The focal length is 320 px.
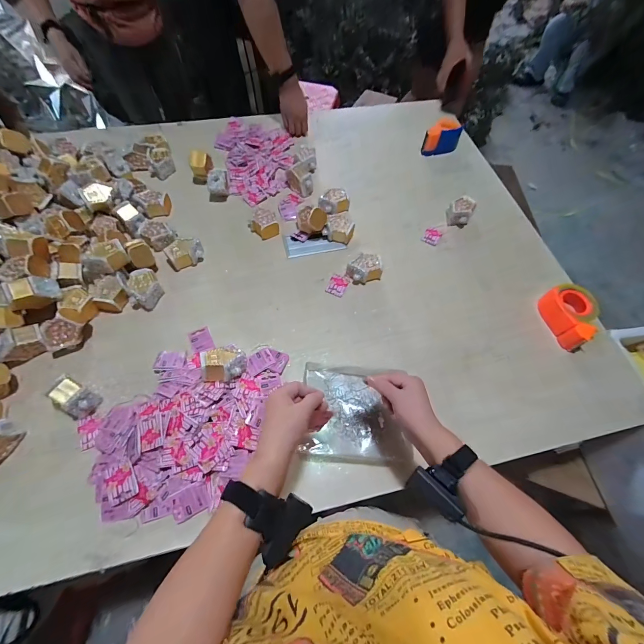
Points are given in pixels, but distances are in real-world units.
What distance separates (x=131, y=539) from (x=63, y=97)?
202.0cm

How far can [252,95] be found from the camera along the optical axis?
1158mm

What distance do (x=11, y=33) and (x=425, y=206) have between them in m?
1.960

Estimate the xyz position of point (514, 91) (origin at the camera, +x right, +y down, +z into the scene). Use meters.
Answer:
(1.304, -1.560, 2.099)

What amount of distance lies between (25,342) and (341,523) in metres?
0.672

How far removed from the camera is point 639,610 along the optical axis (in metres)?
0.250

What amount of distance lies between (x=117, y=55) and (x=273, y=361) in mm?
1508

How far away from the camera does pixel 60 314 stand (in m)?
0.629

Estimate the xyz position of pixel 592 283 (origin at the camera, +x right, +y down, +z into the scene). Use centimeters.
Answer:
(163.4, -23.2, 189.6)

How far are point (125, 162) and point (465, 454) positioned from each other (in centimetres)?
104.4

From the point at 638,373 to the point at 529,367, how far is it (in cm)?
23.8

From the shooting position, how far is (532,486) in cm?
85.6

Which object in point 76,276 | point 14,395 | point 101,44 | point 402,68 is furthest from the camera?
point 402,68

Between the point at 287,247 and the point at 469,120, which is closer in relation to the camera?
the point at 287,247

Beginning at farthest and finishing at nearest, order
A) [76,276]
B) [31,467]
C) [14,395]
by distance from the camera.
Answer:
[76,276]
[14,395]
[31,467]

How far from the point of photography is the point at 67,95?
1.551 m

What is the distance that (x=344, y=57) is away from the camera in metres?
1.922

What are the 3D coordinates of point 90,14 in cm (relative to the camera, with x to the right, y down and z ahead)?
(-83.7, -111.3, 112.2)

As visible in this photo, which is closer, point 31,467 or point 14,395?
point 31,467

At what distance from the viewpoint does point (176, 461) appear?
553mm

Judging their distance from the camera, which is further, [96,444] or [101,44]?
[101,44]

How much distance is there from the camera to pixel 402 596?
0.830 feet

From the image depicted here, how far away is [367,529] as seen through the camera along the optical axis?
41.6 centimetres
